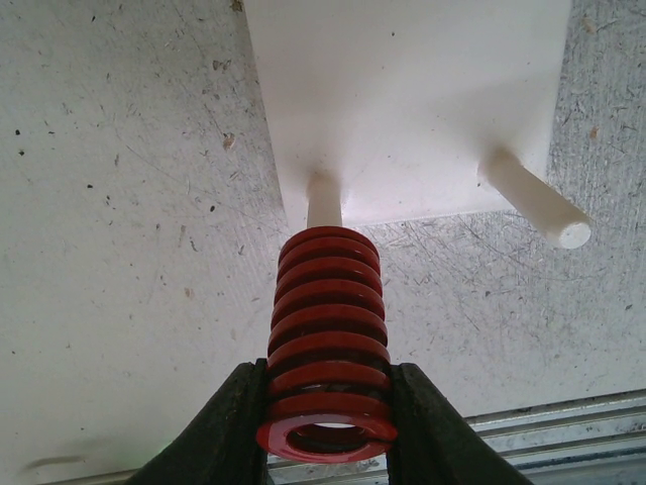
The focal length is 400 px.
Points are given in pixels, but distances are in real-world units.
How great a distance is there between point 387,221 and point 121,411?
0.773 feet

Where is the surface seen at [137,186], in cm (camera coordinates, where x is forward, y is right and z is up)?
(19.3, -9.5, 3.0)

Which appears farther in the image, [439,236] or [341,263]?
[439,236]

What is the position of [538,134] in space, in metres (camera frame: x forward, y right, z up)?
(0.167, 0.090, 0.048)

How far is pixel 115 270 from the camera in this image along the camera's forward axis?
218 millimetres

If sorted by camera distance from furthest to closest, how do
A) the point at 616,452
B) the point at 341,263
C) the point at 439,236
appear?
the point at 616,452 > the point at 439,236 > the point at 341,263

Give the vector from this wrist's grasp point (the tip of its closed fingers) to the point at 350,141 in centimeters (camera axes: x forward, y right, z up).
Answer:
(7.3, 0.8, 7.9)

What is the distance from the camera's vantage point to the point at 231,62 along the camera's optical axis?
6.51 inches

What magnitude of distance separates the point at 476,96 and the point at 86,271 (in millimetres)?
218

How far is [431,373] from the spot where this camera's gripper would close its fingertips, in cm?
18.4

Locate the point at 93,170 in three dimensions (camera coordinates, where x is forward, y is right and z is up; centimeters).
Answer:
(18.9, -11.4, 3.7)

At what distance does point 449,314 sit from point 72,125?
0.722 feet

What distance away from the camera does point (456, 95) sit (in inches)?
6.29

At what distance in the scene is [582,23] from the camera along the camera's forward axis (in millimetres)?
158

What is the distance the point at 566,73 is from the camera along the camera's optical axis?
0.168 meters

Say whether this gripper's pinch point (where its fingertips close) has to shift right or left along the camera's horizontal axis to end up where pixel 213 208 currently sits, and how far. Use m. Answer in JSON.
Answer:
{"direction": "left", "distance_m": 0.059}

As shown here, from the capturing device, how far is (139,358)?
0.825ft

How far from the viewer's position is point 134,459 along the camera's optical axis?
0.307 meters

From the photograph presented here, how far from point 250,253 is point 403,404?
149mm

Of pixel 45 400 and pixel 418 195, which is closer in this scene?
pixel 418 195

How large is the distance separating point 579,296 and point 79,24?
11.21 inches

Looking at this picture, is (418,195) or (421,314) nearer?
(418,195)

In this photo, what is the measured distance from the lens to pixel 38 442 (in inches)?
11.58

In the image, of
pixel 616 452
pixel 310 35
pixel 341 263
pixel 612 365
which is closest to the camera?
pixel 341 263

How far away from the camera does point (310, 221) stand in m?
0.152

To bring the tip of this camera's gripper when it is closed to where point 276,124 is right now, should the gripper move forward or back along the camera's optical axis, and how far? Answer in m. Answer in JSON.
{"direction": "forward", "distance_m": 0.069}

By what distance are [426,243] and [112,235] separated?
0.167 meters
